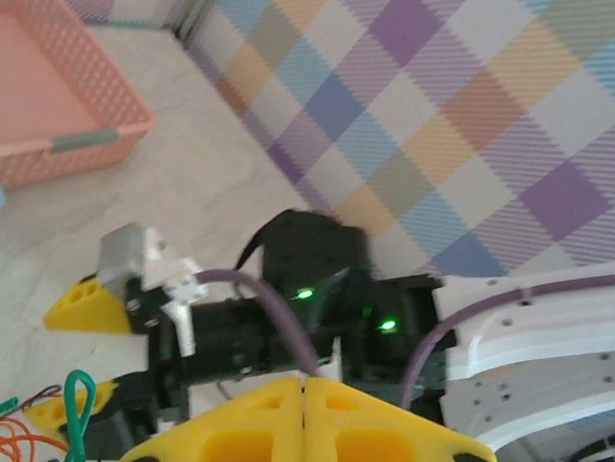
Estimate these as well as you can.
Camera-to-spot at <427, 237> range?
79.4 centimetres, roughly.
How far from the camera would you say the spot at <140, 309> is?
Looks like 25.9 centimetres.
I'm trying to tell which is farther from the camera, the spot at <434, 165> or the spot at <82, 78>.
Probably the spot at <434, 165>.
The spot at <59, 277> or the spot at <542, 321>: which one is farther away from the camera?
The spot at <59, 277> is farther.
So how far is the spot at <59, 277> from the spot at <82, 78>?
About 28.6 centimetres.
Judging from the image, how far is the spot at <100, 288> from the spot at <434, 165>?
56.5 centimetres
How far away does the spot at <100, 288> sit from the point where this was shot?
It's roughly 34.0 centimetres from the lens.
